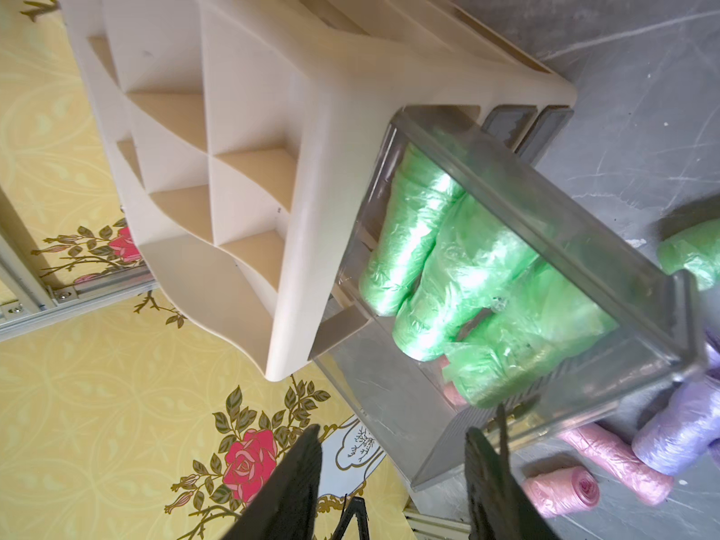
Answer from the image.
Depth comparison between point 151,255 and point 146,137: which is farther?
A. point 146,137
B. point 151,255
B
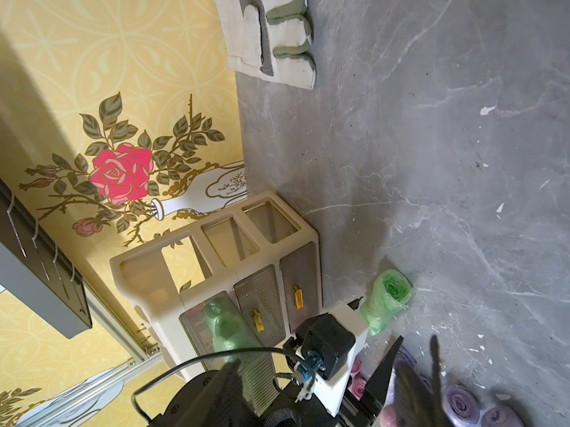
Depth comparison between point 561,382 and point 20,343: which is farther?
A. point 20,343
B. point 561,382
A
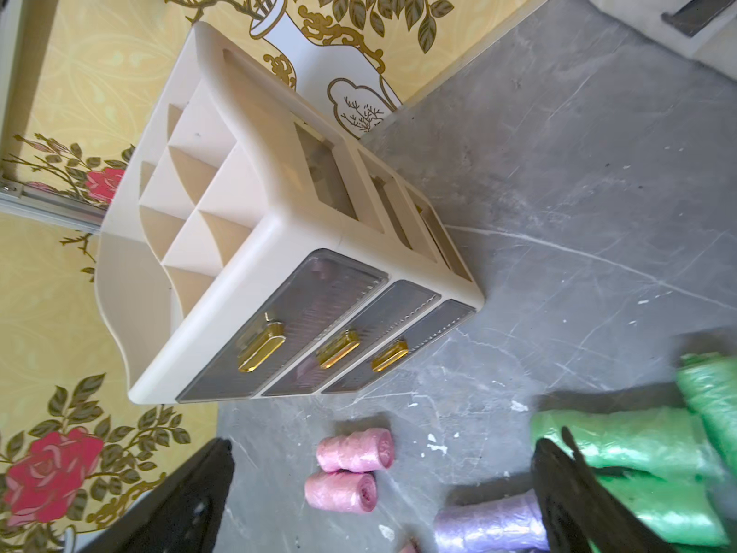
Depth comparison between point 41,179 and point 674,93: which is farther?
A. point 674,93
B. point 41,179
B
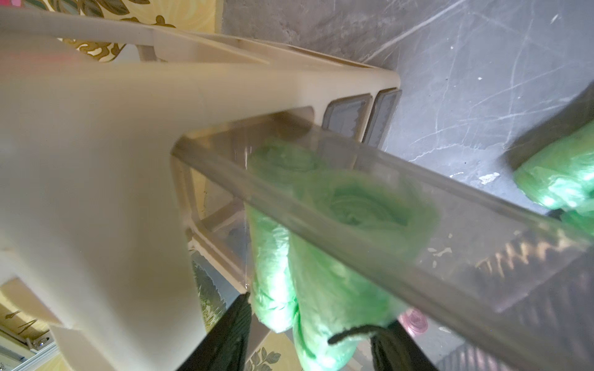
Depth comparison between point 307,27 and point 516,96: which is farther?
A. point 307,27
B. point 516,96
A
